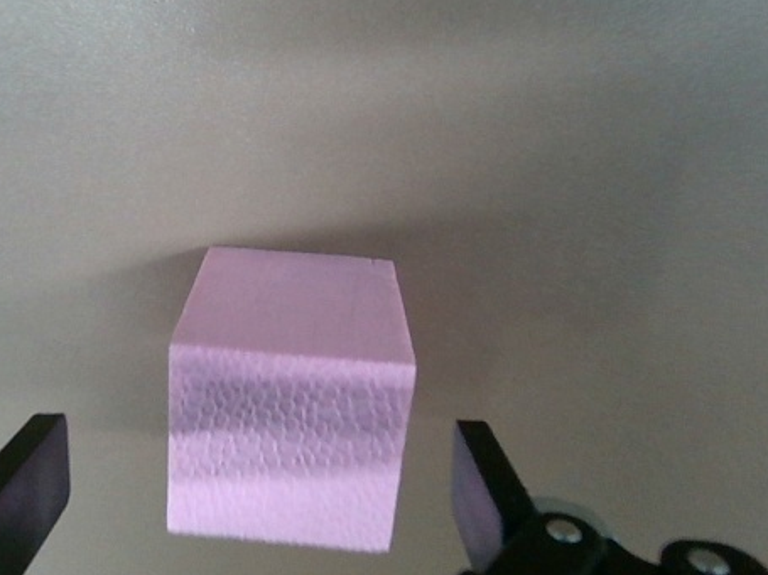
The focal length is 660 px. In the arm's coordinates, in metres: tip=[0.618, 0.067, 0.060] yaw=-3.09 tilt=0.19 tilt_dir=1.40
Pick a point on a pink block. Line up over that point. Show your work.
Pink block: pixel (291, 351)
Spot straight below the gripper: (261, 453)
Error right in the picture ~ 0.007 m
Error up in the picture ~ 0.029 m
Picture right, in the arm's axes = (cos(yaw), sin(yaw)) = (cos(-3.09), sin(-3.09)) = (-0.999, -0.052)
Picture up, in the arm's axes = (-sin(yaw), cos(yaw)) = (0.052, -0.999)
Move = error right * picture right + error up * picture up = 0.007 * (-0.999, -0.052) + 0.029 * (0.052, -0.999) = (-0.005, -0.029) m
New position = tip + move = (0.618, 0.067) + (-0.005, -0.029) = (0.613, 0.038) m
Distance to move = sqrt((-0.005)**2 + (-0.029)**2) = 0.029 m
Lined up before the move (within 0.02 m)? 0.029 >= 0.02, so no
